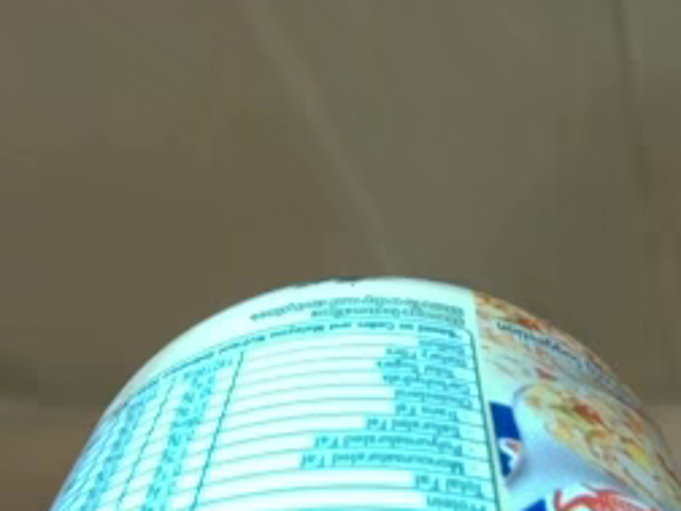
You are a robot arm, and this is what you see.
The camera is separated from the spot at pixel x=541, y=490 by 2.7 inches.
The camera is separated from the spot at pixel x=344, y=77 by 15.0 inches.
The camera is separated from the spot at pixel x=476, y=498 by 2.6 inches.
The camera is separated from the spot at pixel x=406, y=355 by 3.2 inches.
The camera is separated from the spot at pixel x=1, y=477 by 27.3 inches.
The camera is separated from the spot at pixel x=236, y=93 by 15.8 inches.
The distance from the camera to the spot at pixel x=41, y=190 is 19.5 inches.
